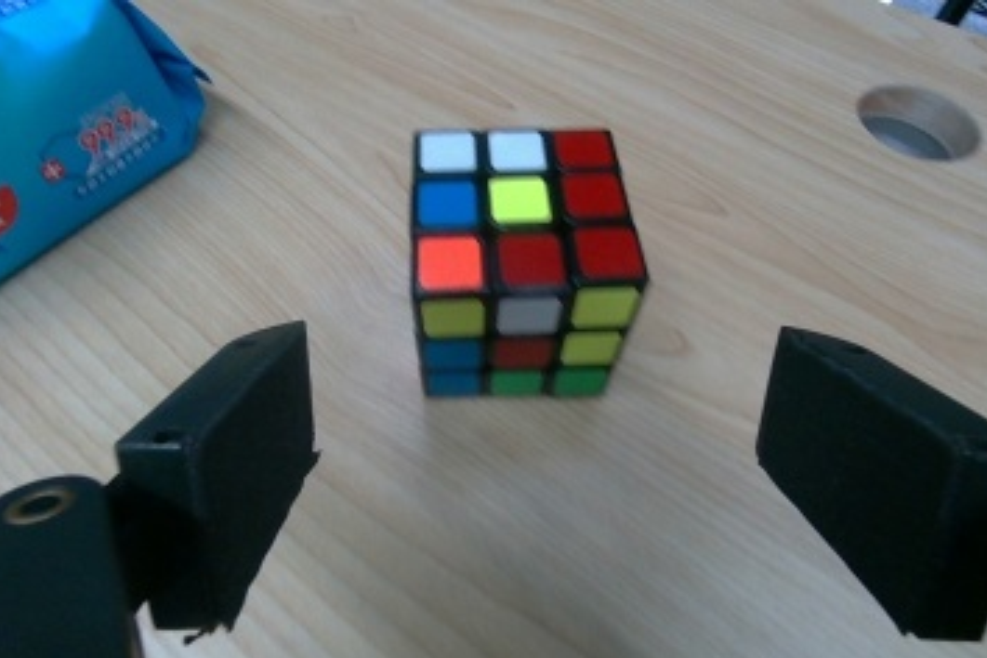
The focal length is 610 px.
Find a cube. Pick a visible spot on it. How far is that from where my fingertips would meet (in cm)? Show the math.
Where the fingertips would meet: at (524, 381), depth ~ 11.2 cm
Cube: at (528, 257), depth ~ 14.2 cm
Ahead = object depth - fingertip depth = 14.2 - 11.2 = 3.0 cm
Right of the fingertips ~ 0.3 cm
Down from the fingertips ~ -2.7 cm
Total distance = sqrt(ahead**2 + right**2 + down**2) = sqrt(3.0**2 + 0.3**2 + (-2.7)**2) = 4.0 cm
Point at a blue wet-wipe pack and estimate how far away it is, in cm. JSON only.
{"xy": [71, 126], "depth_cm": 19.3}
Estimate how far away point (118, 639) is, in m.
0.046
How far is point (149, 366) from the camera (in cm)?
18.9
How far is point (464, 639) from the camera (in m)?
0.149
